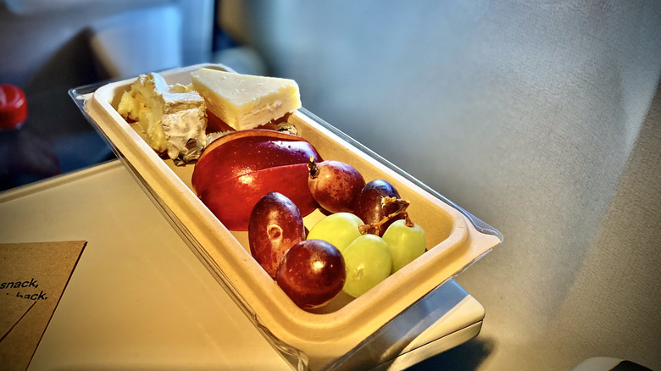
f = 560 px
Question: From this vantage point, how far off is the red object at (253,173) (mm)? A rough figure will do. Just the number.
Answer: 232

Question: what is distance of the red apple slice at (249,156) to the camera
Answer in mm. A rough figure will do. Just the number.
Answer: 237

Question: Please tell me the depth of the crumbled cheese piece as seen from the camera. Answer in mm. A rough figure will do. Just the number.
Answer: 254

